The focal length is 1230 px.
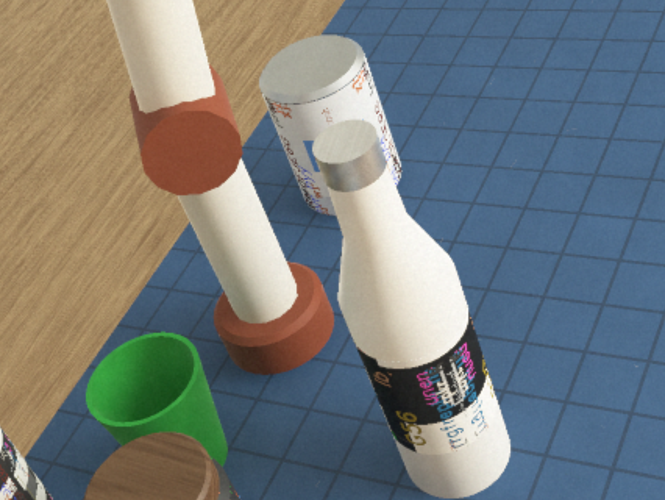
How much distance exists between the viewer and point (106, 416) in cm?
71.0

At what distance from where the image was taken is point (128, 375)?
0.731 meters

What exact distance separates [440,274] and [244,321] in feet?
0.708

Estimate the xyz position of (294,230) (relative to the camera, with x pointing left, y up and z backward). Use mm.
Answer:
(27, 14, -876)

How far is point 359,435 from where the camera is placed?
0.725 m

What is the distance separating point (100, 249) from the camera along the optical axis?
8.110 feet

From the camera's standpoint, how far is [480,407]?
639mm

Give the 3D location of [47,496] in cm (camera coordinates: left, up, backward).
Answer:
(15.9, -13.7, -69.4)

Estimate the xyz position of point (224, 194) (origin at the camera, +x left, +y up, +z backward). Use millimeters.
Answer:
(62, 31, -698)

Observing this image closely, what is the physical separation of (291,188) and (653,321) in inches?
11.91

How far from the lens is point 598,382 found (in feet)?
2.305

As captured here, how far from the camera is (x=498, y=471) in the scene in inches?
26.53

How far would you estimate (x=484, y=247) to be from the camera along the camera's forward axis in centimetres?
80.8

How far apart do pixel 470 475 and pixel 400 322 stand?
125mm

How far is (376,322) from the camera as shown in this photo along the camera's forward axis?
58.5 centimetres
